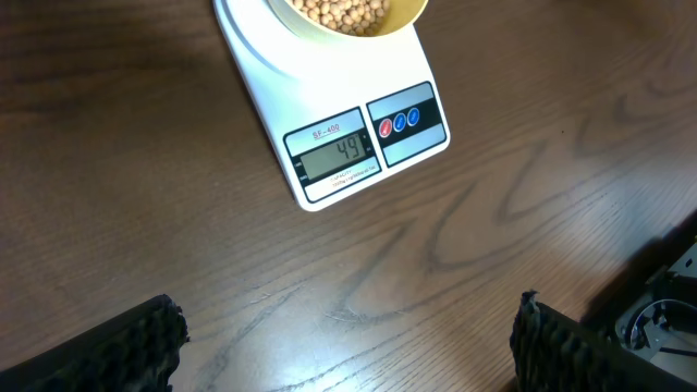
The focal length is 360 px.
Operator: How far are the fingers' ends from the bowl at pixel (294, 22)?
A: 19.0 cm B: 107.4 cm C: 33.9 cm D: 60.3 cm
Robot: A
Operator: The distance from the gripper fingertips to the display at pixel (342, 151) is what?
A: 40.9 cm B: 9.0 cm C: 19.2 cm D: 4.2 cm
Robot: C
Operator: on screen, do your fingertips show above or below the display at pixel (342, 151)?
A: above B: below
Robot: B
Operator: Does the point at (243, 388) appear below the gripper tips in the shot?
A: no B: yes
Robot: B
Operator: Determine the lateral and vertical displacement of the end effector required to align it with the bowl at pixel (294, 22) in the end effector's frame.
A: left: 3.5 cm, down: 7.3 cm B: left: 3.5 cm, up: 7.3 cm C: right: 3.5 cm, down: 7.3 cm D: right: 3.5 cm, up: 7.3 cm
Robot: B
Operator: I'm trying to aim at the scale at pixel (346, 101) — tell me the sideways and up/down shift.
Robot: Left: 0.4 cm, up: 1.7 cm.
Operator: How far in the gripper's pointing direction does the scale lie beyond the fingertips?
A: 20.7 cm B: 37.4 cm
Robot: A
